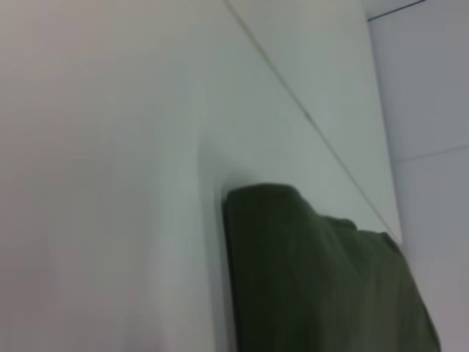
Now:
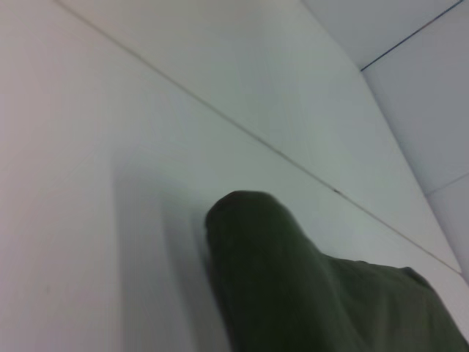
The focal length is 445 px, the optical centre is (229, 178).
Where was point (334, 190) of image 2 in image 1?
[304, 115]
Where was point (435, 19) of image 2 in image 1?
out of view
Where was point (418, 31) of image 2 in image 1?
out of view
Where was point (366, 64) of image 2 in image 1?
[374, 16]
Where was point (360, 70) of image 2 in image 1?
[368, 20]
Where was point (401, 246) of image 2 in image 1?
[353, 199]
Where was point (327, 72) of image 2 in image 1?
[334, 1]
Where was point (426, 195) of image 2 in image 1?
[390, 163]
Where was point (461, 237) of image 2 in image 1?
[410, 212]
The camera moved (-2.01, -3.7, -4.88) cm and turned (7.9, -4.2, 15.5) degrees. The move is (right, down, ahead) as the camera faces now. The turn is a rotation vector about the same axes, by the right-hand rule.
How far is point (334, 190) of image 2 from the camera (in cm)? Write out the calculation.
In image 1: (304, 115)
Lens distortion: small
Corrected for the turn = (304, 115) rotated by (-7.9, 4.2, -15.5) degrees = (325, 154)
Disparity in y = 154 - 190 = -36 px
Pixels from centre = 154 - 178 = -24 px
Depth = (focal length · move down - pixels from centre · move ahead) / disparity = (445 · (-3.7) - (-24) · (-4.88)) / (-36) = (-1646.5 - 117.12) / (-36) = -1763.62 / (-36) = 49.0 cm
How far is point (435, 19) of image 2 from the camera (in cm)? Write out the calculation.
In image 1: out of view, so can't triangulate
Depth by eye ≈ 104.0 cm
